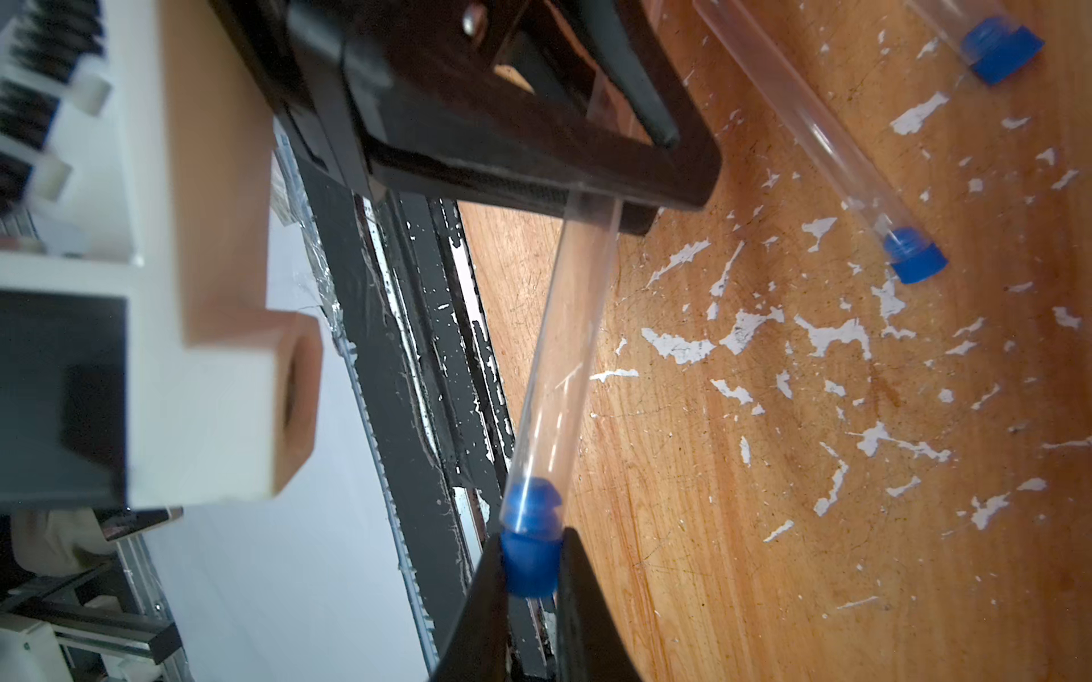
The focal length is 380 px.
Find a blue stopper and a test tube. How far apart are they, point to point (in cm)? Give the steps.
Blue stopper: pixel (529, 548), depth ~ 8.4 cm
Test tube: pixel (915, 259), depth ~ 16.4 cm
Offset across the image ~ 18.1 cm
Depth offset = 16.4 - 8.4 = 8.0 cm
Total distance = sqrt(offset across the image**2 + depth offset**2) = sqrt(18.1**2 + 8.0**2) = 19.8 cm
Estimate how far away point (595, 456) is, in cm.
24.4
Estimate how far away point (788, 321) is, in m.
0.197
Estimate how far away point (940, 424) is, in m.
0.183
